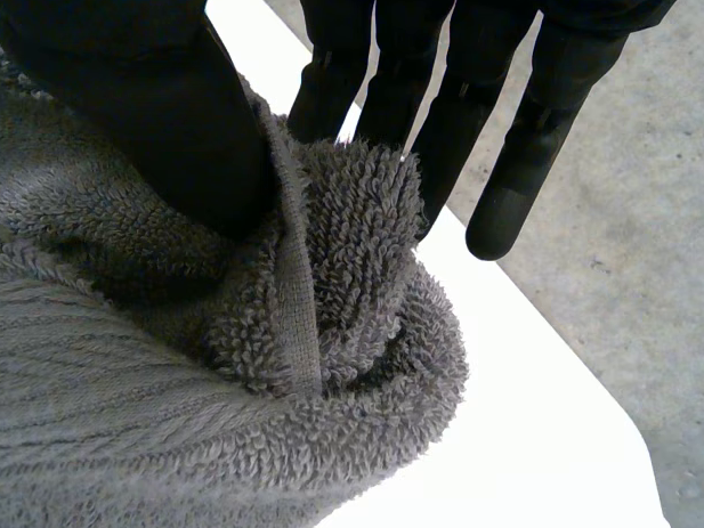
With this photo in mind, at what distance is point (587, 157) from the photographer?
600mm

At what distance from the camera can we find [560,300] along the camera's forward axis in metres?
0.663

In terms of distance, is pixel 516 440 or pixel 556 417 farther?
pixel 556 417

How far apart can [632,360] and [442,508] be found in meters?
0.497

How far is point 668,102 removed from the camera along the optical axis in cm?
54.7

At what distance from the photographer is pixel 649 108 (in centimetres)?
55.6

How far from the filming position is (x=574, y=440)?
47.0 centimetres

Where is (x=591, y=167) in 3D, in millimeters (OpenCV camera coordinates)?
(321, -130, 601)

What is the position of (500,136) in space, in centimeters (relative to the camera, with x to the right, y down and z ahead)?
(21.1, -18.2, 63.8)

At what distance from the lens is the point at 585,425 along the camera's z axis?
0.518 metres

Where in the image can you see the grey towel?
(328, 273)

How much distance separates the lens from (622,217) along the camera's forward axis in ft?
1.969

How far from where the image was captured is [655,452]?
2.160 ft

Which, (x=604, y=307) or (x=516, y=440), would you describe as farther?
(x=604, y=307)

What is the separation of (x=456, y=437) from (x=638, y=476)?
34.3cm

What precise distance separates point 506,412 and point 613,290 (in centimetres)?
32.8

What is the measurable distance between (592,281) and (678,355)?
146mm

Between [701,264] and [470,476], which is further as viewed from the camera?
[701,264]
